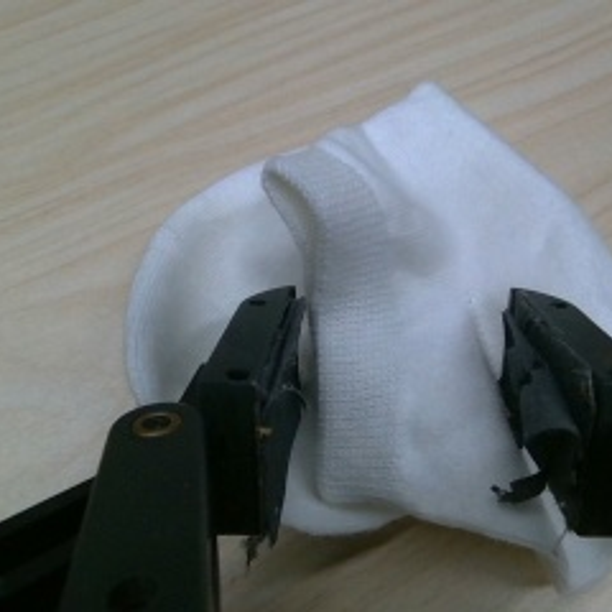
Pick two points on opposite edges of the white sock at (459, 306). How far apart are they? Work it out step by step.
True size: about 8.3 cm
Opposite edges: (284, 519), (557, 189)
Size in the image = sqrt((557 - 284)^2 + (519 - 189)^2) = 428 px
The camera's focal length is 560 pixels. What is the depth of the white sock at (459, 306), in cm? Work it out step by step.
Distance from the camera = focal length * true size / size in the image = 560 * 8.3 / 428 = 10.9 cm
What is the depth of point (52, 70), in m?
0.142
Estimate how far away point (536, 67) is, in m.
0.158
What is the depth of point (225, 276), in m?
0.104
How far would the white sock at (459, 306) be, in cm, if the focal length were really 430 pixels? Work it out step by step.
Distance from the camera = focal length * true size / size in the image = 430 * 8.3 / 428 = 8.3 cm
